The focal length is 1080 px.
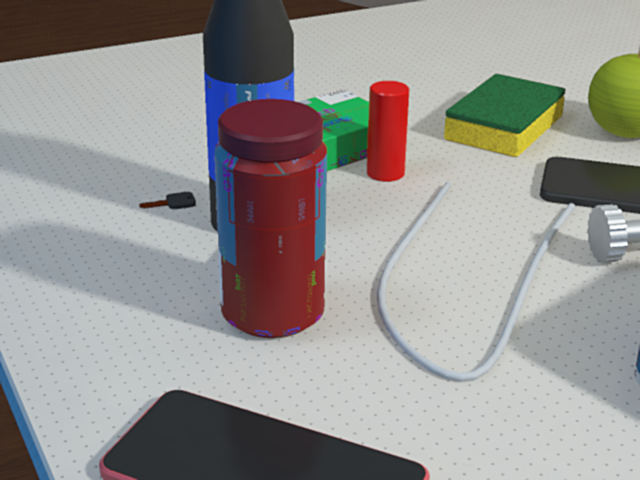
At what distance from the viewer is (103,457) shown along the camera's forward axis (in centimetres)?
54.3

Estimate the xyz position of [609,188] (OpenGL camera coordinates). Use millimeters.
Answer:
(216, 38, -810)

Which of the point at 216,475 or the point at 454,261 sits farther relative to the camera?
the point at 454,261

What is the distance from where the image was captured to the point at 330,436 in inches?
22.00

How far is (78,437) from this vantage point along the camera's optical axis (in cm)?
56.9

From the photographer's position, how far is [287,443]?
1.817ft

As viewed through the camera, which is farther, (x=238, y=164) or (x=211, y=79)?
(x=211, y=79)

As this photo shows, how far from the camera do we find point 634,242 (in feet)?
2.386

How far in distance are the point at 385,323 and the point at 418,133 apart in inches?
11.63

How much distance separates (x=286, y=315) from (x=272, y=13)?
0.639ft

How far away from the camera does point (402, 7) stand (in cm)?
121.6

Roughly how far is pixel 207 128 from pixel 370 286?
0.155 meters

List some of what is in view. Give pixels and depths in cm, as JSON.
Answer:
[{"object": "cylinder", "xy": [387, 130], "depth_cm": 81.1}]

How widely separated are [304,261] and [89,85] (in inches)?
17.94

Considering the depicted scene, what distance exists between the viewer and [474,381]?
0.615 metres

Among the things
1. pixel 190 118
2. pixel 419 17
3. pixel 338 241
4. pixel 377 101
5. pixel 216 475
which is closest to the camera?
pixel 216 475

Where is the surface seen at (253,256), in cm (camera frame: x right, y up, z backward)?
(-3.8, -0.9, -61.6)

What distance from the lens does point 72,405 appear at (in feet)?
1.942
